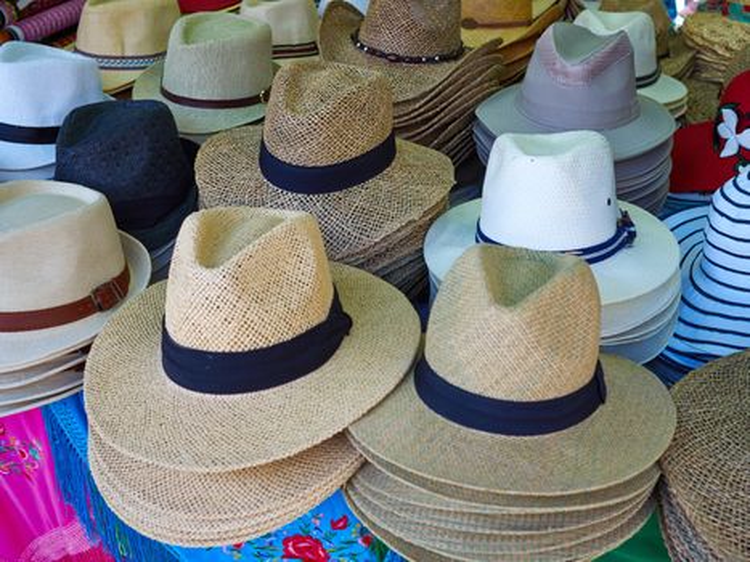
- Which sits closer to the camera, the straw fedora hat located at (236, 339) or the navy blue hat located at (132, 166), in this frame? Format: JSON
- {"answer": "straw fedora hat"}
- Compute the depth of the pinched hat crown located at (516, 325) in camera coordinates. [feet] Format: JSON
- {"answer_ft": 3.8}
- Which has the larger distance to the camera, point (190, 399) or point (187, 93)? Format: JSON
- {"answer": "point (187, 93)"}
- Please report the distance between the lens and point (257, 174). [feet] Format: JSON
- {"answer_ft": 4.9}
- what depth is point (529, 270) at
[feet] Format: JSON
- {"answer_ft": 4.0}
